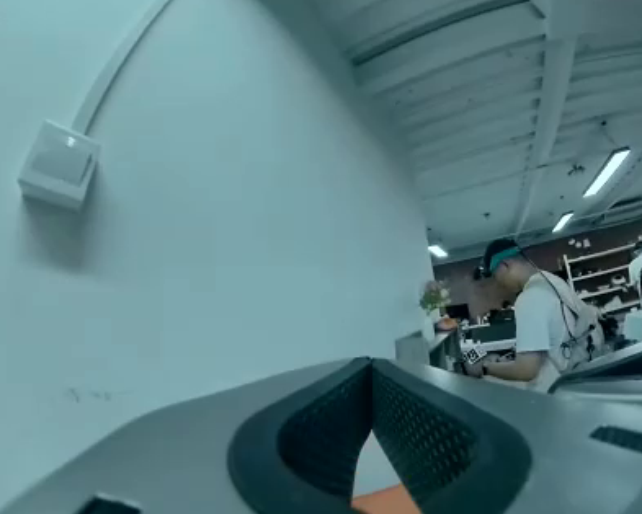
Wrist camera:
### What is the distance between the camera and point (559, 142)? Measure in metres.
It's 1.676 metres away.

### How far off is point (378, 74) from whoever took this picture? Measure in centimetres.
Around 119.2 centimetres.

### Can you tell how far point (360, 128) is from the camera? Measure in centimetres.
112.2 centimetres, roughly.

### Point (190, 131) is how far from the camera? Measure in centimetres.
It's about 41.5 centimetres away.

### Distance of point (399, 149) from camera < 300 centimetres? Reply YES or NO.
YES.

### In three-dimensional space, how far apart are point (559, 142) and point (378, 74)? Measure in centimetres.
Roughly 220.7 centimetres in a straight line.

